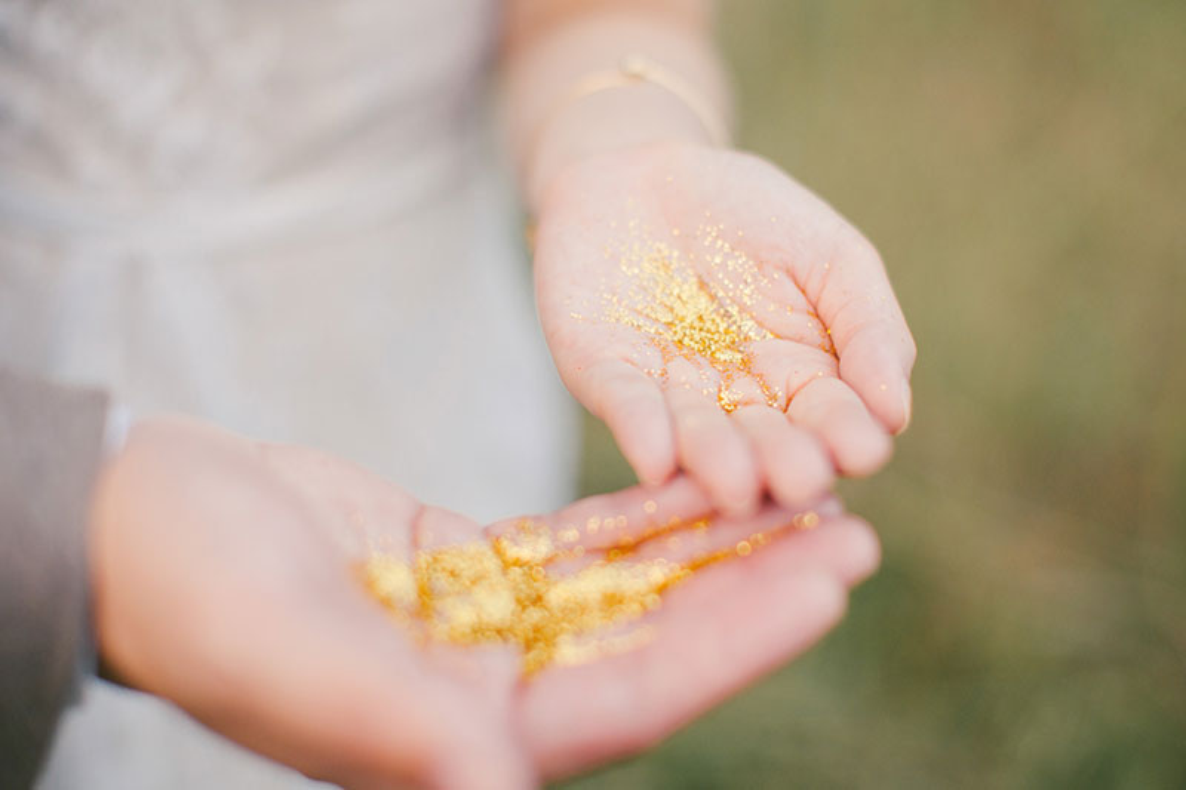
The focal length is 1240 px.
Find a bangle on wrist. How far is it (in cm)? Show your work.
Pixel: (642, 76)
Edges: (571, 85), (719, 111)
Size in pixels = √((719 − 571)² + (111 − 85)²) = 150 px
Real size ≈ 4.8 cm
Distance from the camera = focal length × real size ÷ size in pixels = 1240 × 4.8 ÷ 150 = 39.7 cm
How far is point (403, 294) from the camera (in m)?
0.43
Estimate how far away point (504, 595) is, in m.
0.28
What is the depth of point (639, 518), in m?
0.27
